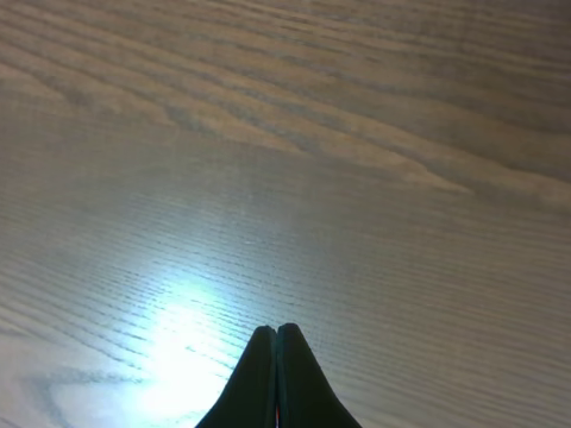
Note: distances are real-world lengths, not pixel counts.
Point (339, 228) lies at a distance from point (144, 131) of about 152 mm.
The depth at point (131, 94) is 269 mm.
The image puts point (144, 131) at a depth of 268 mm.
Point (205, 410) sits 271 mm from the camera.
The real-world distance between point (67, 62) and point (77, 333) is approximately 201 mm.
